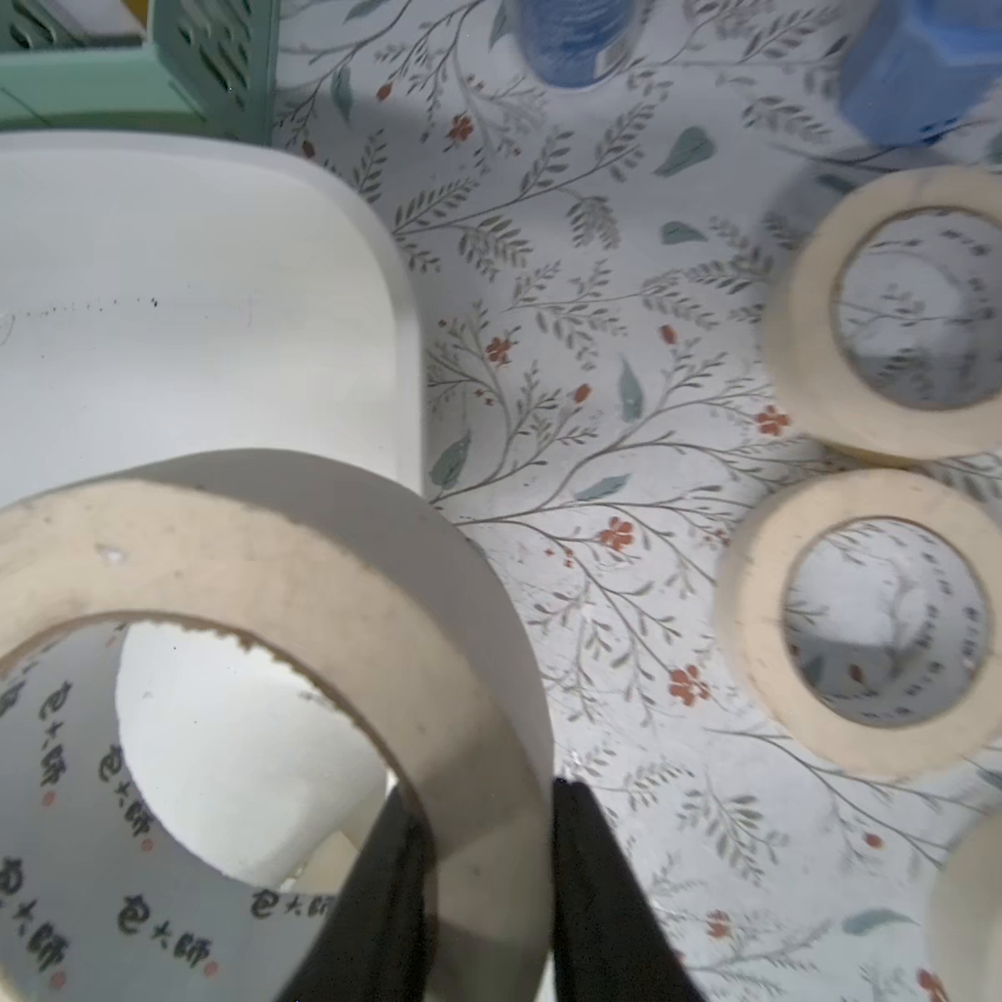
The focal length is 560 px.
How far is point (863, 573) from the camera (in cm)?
26.8
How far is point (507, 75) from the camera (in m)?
0.302
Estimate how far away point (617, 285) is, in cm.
28.9
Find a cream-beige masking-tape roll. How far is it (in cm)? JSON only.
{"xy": [874, 586], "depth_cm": 26.8}
